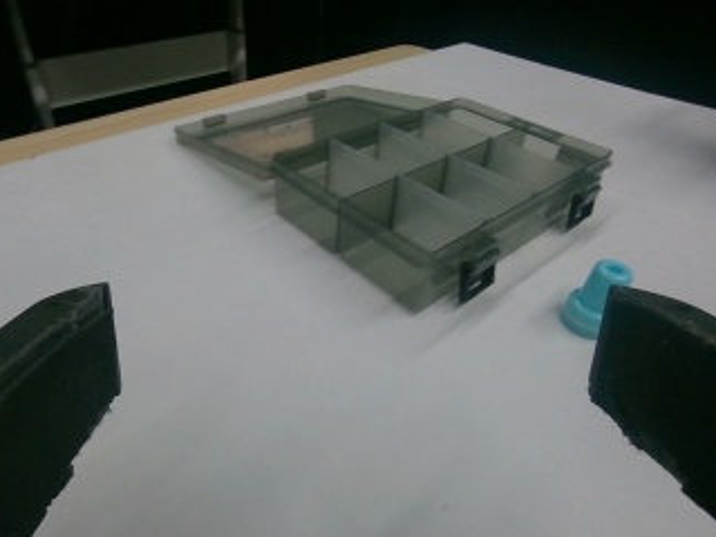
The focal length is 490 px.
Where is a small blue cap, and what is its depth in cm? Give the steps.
Position in the image: (582, 312)
Edges: (573, 331), (617, 262)
Apparent span = sqrt((617 - 573)^2 + (331 - 262)^2) = 82 px
Physical span: about 4.1 cm
Depth = focal length * physical span / apparent span = 490 * 4.1 / 82 = 24.5 cm
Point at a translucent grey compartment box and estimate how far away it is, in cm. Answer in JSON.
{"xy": [385, 198], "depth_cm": 29.4}
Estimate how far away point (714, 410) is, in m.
0.068
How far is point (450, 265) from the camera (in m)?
0.246
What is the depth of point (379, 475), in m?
0.192
